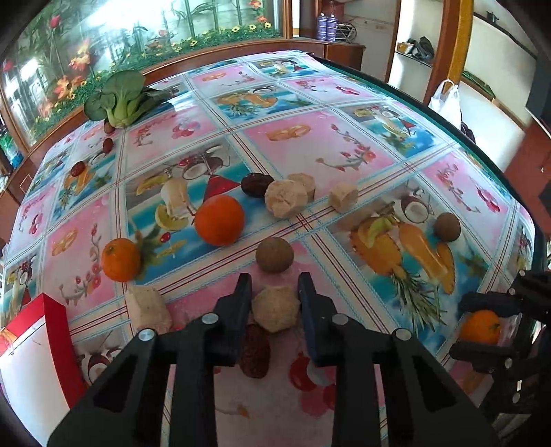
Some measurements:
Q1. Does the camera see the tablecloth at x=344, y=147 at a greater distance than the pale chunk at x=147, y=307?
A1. yes

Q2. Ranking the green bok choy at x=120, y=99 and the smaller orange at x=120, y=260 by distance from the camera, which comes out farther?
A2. green bok choy

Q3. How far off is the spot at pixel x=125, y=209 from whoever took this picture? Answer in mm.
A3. 165

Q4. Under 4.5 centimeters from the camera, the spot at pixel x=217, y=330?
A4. no

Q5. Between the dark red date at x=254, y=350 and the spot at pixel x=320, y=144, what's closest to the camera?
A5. dark red date at x=254, y=350

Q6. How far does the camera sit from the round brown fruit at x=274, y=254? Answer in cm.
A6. 12.0

